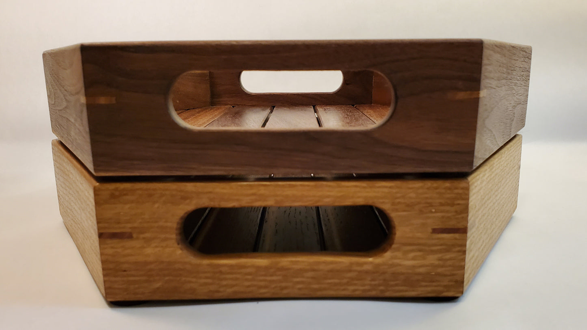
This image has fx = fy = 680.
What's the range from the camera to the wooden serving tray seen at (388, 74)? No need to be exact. 21 in.
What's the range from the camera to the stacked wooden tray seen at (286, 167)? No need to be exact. 22 in.
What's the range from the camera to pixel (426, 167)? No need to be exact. 22 in.
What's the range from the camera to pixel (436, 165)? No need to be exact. 22 in.
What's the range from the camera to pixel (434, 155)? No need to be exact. 22 in.
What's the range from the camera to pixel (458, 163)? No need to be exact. 22 in.
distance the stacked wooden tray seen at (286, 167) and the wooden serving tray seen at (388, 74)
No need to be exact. My estimate is 4 in.
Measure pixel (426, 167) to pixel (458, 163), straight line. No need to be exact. I'd say 1 in.
